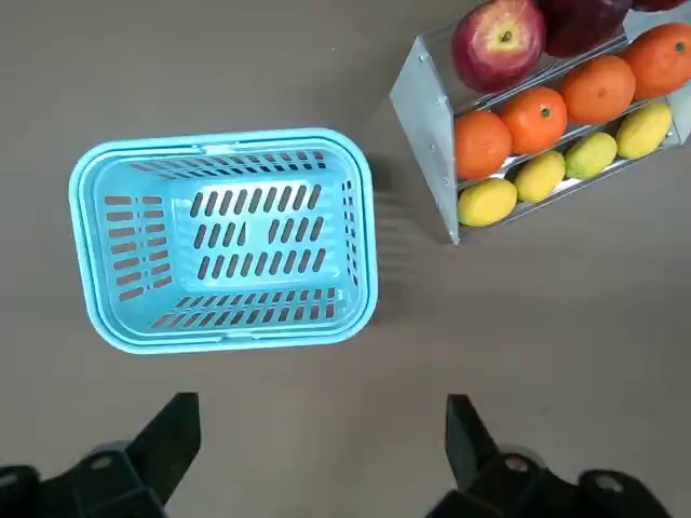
In gripper-forward terms, how far away is the apple at 498,42 from the tips? Use inches.
=> About 8.9 in.
what's the in-plane offset to the apple at 498,42 from the tool tip's line
Use inches.
=> Right: 5.2 in; up: 8.4 in.
